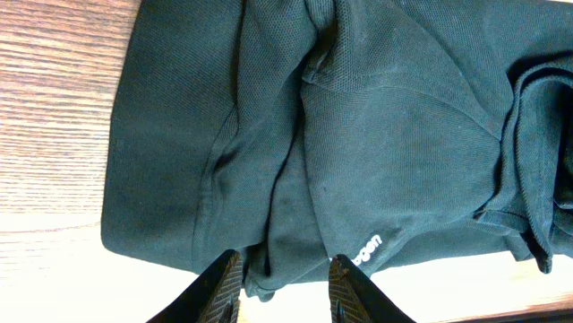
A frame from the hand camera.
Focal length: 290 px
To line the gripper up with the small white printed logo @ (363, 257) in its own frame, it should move 5 cm right and 8 cm down.
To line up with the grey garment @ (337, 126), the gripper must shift right.
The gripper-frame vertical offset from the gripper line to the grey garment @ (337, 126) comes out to 3 cm up.
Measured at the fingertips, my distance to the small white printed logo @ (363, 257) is 13 cm.
